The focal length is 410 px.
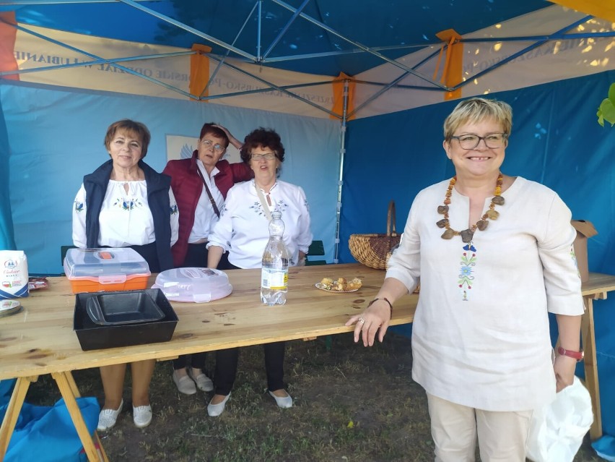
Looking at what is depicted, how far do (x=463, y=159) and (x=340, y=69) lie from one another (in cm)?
413

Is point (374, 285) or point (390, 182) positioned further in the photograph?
point (390, 182)

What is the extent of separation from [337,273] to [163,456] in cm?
143

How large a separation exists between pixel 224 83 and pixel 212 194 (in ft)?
6.56

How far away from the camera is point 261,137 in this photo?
8.65 ft

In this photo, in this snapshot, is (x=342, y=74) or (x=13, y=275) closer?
(x=13, y=275)

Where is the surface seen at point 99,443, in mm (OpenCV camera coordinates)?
(-944, 962, 1847)

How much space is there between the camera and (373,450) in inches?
96.7

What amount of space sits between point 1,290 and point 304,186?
422cm

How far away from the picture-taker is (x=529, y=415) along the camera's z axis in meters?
1.41

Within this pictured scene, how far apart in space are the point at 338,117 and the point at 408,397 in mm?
3633

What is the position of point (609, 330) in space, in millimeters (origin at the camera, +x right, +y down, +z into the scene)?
(2005, 661, 2705)

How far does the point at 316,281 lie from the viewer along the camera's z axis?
7.43 feet

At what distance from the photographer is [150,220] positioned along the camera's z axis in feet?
8.07

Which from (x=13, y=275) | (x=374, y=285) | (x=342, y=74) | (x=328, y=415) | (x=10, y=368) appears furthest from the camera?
(x=342, y=74)

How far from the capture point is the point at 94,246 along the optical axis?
2.36 meters

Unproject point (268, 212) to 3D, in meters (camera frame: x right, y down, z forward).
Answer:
(-0.25, -0.12, 2.56)

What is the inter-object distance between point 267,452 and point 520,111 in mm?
3195

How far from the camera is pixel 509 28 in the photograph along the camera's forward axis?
11.1 ft

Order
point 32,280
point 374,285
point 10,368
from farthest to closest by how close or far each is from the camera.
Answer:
point 374,285 > point 32,280 > point 10,368

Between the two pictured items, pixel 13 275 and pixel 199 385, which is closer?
pixel 13 275

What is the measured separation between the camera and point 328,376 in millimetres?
3422

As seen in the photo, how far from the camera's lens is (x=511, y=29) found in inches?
133
